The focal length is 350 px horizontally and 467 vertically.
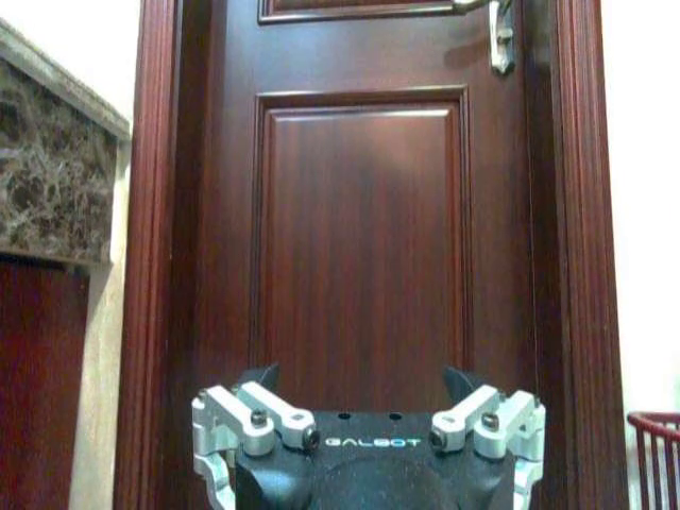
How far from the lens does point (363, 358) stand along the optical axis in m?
0.68

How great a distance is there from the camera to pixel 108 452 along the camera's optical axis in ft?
1.96

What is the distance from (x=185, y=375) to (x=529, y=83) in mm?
790

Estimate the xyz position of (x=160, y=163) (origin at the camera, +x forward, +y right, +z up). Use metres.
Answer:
(0.625, -0.339, 0.127)

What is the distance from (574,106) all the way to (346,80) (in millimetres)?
417

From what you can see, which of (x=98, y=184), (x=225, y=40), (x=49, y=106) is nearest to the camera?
(x=49, y=106)

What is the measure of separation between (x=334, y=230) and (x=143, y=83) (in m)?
0.41

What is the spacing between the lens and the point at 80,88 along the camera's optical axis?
1.644 feet

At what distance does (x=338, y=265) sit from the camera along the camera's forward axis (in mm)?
695

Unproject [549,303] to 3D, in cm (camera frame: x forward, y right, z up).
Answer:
(59.6, 35.0, -6.1)

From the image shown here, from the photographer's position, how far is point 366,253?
0.69m

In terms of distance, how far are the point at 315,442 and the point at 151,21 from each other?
738 millimetres

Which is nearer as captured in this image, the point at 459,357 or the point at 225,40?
the point at 459,357

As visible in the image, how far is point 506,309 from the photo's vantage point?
25.89 inches

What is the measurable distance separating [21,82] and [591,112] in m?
0.83

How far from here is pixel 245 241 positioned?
71.1cm

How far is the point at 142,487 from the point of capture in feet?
1.89

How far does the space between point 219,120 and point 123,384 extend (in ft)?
1.40

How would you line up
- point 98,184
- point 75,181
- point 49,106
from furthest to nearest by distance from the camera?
1. point 98,184
2. point 75,181
3. point 49,106

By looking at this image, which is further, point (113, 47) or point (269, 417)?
point (113, 47)

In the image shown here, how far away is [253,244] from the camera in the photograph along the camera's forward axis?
27.90 inches

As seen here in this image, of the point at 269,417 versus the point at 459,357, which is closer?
the point at 269,417

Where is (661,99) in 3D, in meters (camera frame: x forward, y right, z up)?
(0.575, 0.520, 0.195)
